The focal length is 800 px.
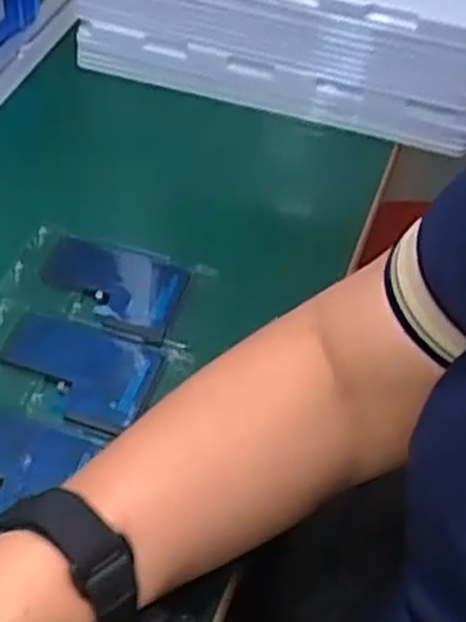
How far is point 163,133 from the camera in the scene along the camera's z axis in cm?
68.5

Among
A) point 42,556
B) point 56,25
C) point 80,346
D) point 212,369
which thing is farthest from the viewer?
point 56,25

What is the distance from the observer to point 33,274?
0.514m

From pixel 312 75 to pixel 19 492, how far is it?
40.0cm

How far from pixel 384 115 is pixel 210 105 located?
137mm

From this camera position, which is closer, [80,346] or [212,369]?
[212,369]

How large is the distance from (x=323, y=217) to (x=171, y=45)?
7.11 inches

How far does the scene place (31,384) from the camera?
1.489 feet

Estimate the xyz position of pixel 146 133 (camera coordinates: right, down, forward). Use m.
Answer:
(-0.072, -0.143, 0.685)

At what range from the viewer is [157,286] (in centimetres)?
51.7

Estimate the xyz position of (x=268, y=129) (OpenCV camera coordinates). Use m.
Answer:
(0.026, -0.142, 0.681)

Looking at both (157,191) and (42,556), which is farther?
(157,191)

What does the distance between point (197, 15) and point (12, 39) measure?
17.1 centimetres

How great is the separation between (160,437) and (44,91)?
43.7 centimetres

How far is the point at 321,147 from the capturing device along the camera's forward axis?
0.678 meters

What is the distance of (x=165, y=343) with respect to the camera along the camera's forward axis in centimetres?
48.6

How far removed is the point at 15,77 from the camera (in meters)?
0.704

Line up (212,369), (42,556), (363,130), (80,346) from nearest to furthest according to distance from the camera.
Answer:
(42,556) < (212,369) < (80,346) < (363,130)

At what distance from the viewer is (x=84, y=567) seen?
0.285 m

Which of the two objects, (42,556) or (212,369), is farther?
(212,369)

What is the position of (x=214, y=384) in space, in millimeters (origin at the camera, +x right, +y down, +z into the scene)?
(-8, 33, 355)

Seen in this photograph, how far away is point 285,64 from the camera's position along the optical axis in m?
0.649

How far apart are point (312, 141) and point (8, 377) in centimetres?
33.9
